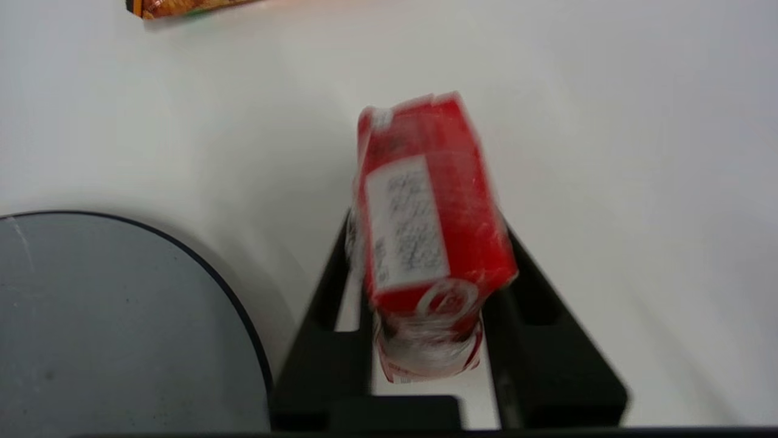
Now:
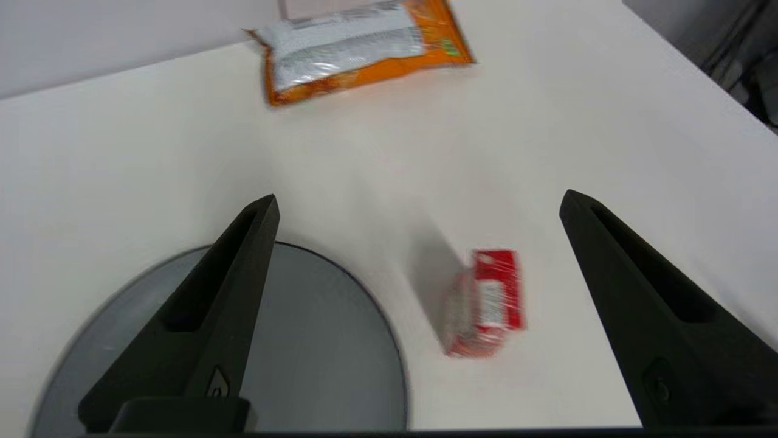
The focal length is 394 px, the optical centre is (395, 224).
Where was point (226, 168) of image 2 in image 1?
[60, 111]
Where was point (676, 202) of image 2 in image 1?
[755, 134]
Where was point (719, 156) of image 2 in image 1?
out of view
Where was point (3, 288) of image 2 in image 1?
out of view
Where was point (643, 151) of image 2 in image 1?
[697, 63]
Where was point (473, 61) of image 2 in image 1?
out of view
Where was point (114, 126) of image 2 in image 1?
out of view
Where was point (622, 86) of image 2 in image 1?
out of view
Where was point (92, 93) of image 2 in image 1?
out of view
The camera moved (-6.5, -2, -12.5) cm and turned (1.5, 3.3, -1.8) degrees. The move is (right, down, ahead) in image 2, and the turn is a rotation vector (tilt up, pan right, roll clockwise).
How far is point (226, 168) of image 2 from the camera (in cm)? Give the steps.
Same point in image 1: (60, 111)
Lens distortion: small
Without the rotation = (60, 111) rotated by (-1.5, -3.3, 1.8) degrees = (26, 105)
Disparity in x = 26 - 226 = -200 px
Pixels from centre = 26 - 395 = -369 px
Depth = (focal length * move right - pixels from centre * move ahead) / disparity = (394 * (-6.5) - (-369) * (-12.5)) / (-200) = (-2561 - 4612.5) / (-200) = -7173.5 / (-200) = 35.9 cm
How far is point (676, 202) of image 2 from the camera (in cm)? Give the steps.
Same point in image 1: (755, 134)
Lens distortion: small
Without the rotation = (755, 134) rotated by (-1.5, -3.3, 1.8) degrees = (716, 159)
Disparity in y = 159 - 202 = -43 px
Pixels from centre = 159 - 224 = -65 px
Depth = (focal length * move down - pixels from centre * move ahead) / disparity = (394 * (-2) - (-65) * (-12.5)) / (-43) = (-788 - 812.5) / (-43) = -1600.5 / (-43) = 37.2 cm
